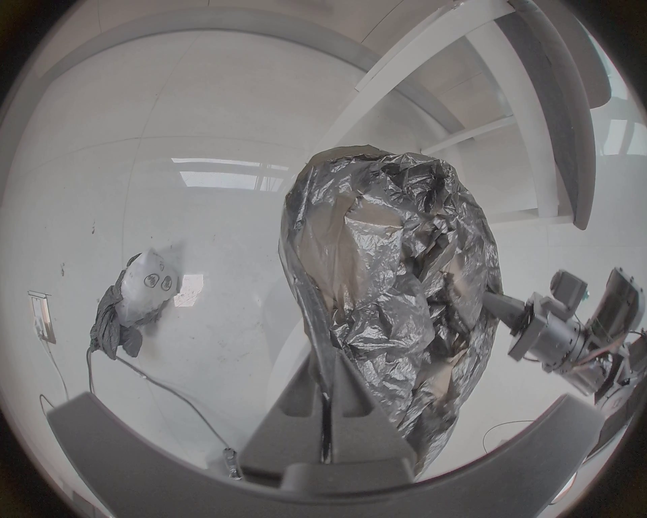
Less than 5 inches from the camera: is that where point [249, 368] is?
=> No.
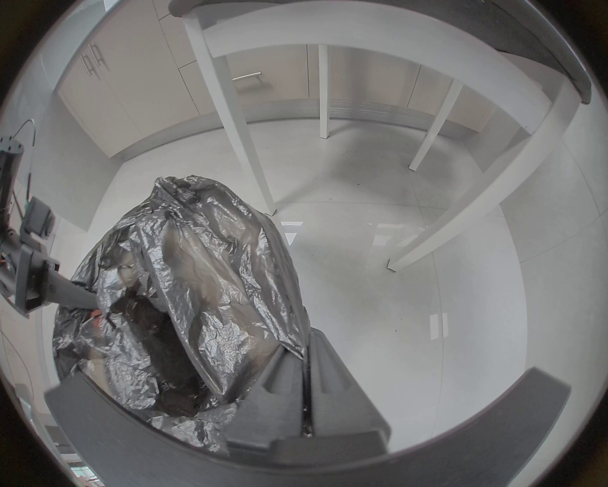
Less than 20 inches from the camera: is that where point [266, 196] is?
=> Yes.
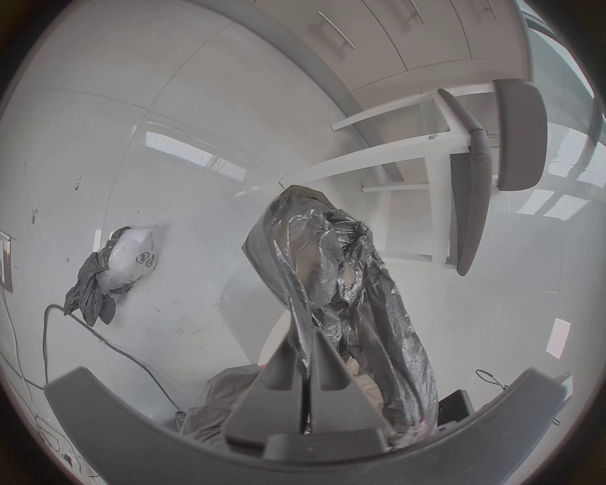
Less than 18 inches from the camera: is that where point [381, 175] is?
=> No.
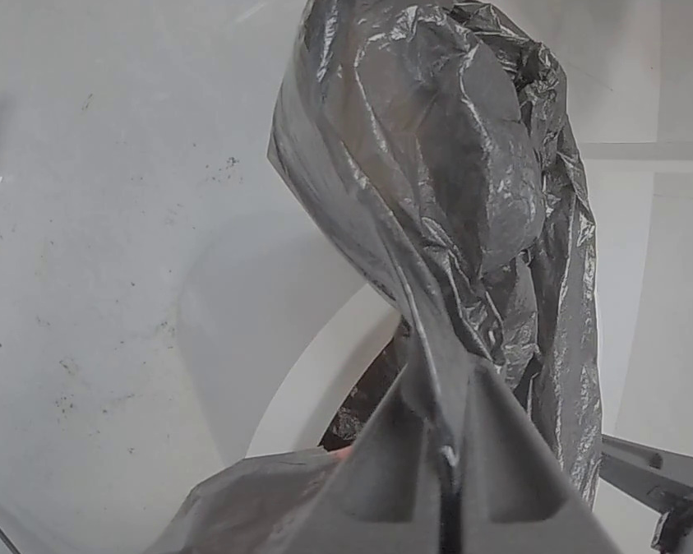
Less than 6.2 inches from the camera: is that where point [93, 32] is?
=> No.
